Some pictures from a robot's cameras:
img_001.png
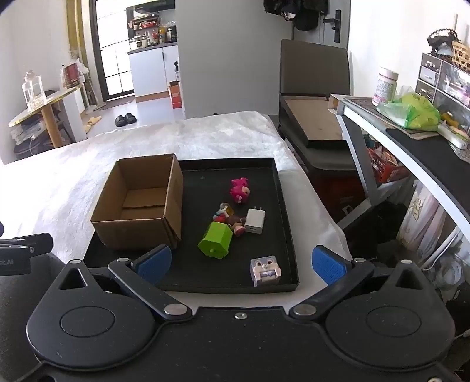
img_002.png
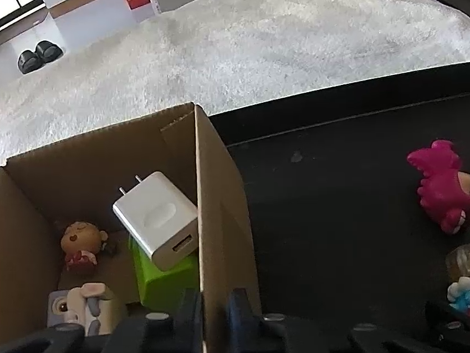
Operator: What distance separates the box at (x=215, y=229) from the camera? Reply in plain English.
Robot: The camera sees the box at (x=215, y=229) at a depth of 18.9 centimeters.
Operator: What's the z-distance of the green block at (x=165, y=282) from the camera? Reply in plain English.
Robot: The distance between the lens and the green block at (x=165, y=282) is 22.4 centimeters.
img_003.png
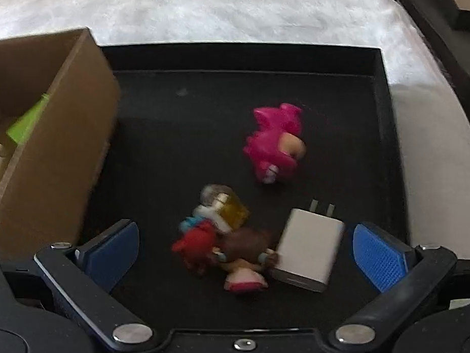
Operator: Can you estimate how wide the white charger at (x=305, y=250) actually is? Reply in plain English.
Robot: The real-world width of the white charger at (x=305, y=250) is close to 3.7 centimeters.
